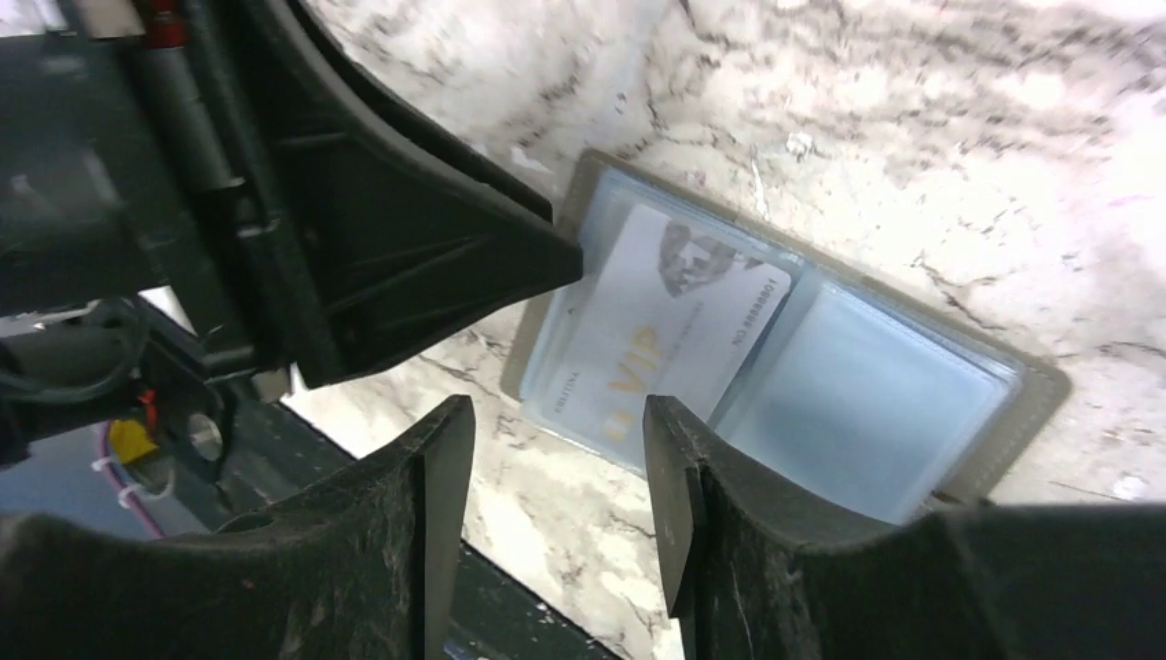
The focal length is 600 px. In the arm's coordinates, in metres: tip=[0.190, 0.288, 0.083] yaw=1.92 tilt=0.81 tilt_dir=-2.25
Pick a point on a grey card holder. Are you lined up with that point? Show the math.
Grey card holder: at (864, 392)
Going straight down, the gripper lands at: (646, 358)
Offset right in the image ~ 0.066 m
Offset up in the image ~ -0.003 m
Image right, in the arm's axes = (cos(yaw), sin(yaw)) = (cos(1.92), sin(1.92)) = (-0.342, 0.940)
Image up, in the arm's axes = (-sin(yaw), cos(yaw)) = (-0.940, -0.342)
Move = offset right * image right + offset up * image up = 0.066 * (-0.342, 0.940) + (-0.003) * (-0.940, -0.342) = (-0.020, 0.063) m
Target = tip + move = (0.190, 0.288) + (-0.020, 0.063) = (0.170, 0.351) m
Length of the move = sqrt((-0.020)**2 + 0.063**2) = 0.066 m
Lined up (within 0.02 m)? 0.066 >= 0.02, so no
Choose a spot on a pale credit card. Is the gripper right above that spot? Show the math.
Pale credit card: at (678, 310)
Going straight down, the gripper lands at: (646, 358)
Offset right in the image ~ 0.011 m
Offset up in the image ~ 0.017 m
Image right, in the arm's axes = (cos(yaw), sin(yaw)) = (cos(1.92), sin(1.92)) = (-0.342, 0.940)
Image up, in the arm's axes = (-sin(yaw), cos(yaw)) = (-0.940, -0.342)
Move = offset right * image right + offset up * image up = 0.011 * (-0.342, 0.940) + 0.017 * (-0.940, -0.342) = (-0.020, 0.005) m
Target = tip + move = (0.190, 0.288) + (-0.020, 0.005) = (0.170, 0.293) m
Length of the move = sqrt((-0.020)**2 + 0.005**2) = 0.021 m
Lined up (within 0.02 m)? 0.021 >= 0.02, so no
